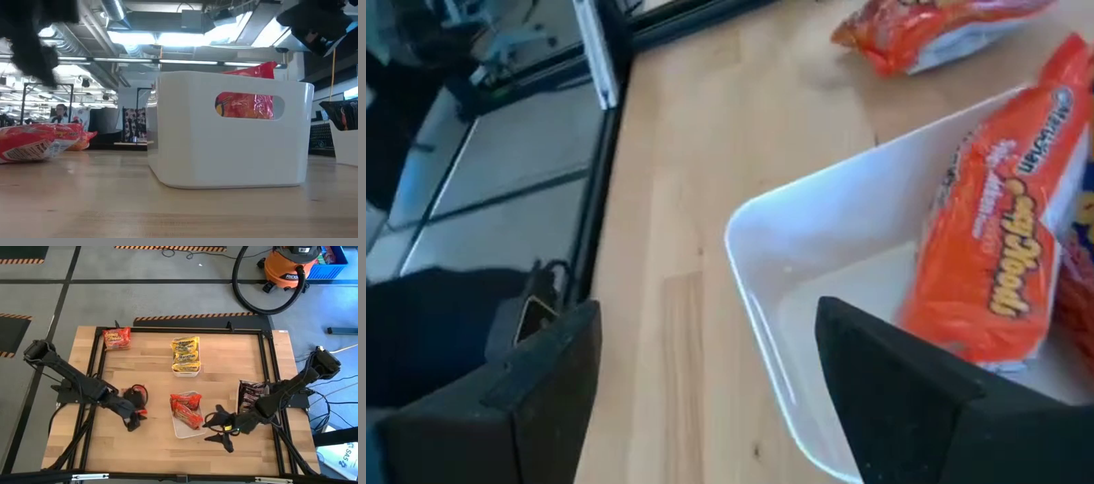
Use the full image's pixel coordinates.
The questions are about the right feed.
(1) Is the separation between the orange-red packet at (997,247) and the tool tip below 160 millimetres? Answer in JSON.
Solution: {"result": true}
